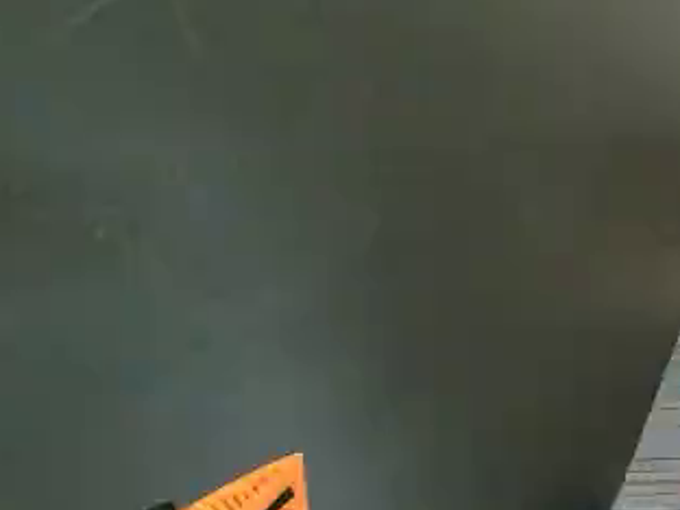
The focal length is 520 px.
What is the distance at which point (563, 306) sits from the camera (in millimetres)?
448

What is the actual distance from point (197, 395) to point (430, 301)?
0.154m

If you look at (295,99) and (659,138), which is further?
(659,138)

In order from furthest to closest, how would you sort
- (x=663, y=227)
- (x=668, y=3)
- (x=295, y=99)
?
(x=663, y=227), (x=668, y=3), (x=295, y=99)

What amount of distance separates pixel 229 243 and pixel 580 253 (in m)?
0.298

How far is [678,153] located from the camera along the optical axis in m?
0.432

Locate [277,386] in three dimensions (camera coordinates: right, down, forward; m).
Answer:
(-0.037, 0.079, 0.324)

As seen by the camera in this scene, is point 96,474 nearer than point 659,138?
Yes

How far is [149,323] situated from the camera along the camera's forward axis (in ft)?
0.889

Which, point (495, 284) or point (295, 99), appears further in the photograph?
point (495, 284)

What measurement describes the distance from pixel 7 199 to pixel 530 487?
0.618m

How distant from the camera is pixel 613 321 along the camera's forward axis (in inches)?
20.41

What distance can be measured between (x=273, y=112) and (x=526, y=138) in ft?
0.541

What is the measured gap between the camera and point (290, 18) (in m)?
0.244

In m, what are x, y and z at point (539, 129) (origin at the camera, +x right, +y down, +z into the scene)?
(0.128, -0.083, 0.336)

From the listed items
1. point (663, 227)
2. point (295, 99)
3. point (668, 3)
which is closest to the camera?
point (295, 99)

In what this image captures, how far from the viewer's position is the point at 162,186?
0.818ft

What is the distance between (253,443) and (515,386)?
260 millimetres

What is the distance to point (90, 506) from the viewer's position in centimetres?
29.7

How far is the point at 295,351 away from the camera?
319 mm

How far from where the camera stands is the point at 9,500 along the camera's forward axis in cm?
27.5

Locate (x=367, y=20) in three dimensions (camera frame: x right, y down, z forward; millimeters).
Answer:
(15, -103, 258)

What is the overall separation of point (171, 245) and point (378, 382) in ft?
0.561
